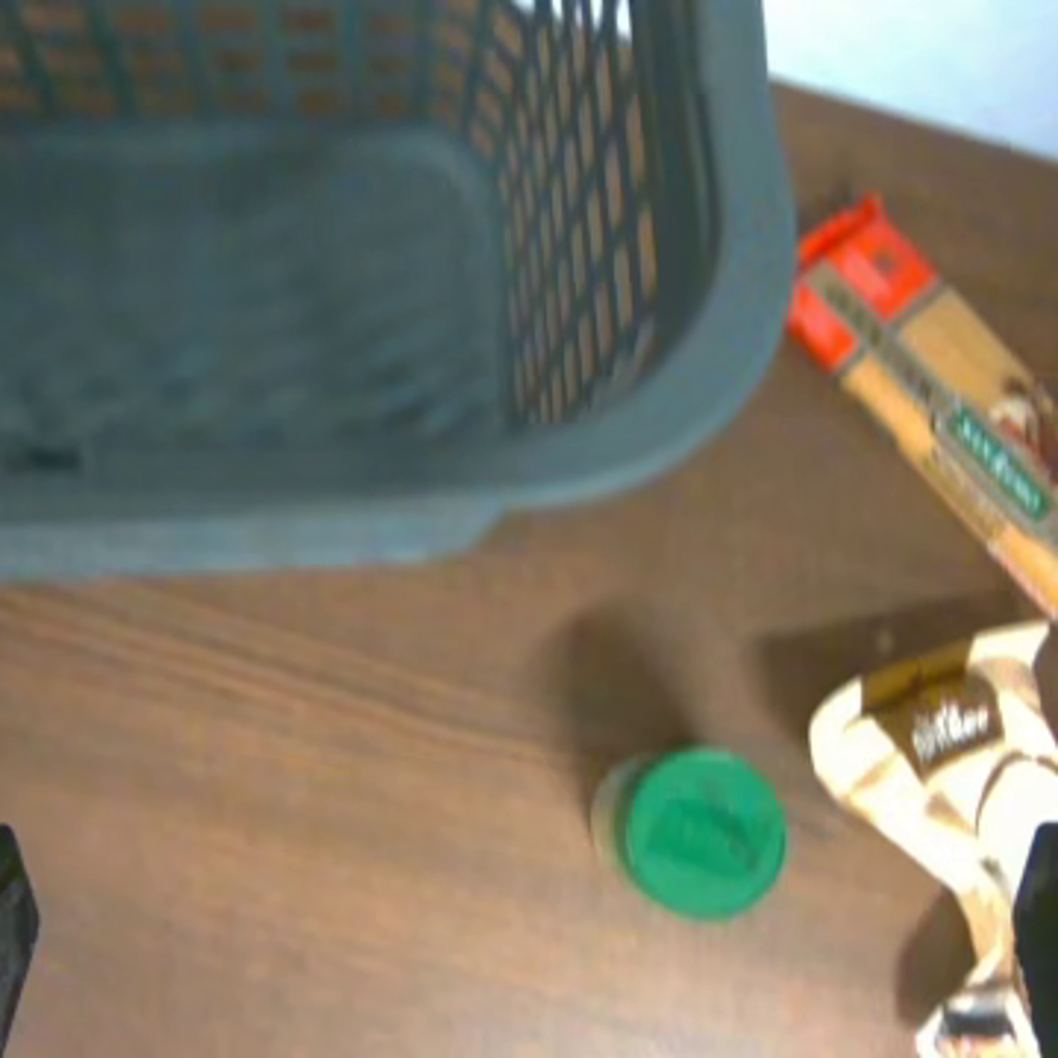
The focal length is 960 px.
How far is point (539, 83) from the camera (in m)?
0.390
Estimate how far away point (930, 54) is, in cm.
52.8
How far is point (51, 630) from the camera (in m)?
0.448
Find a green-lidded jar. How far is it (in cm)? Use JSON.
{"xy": [689, 809], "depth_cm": 37.9}
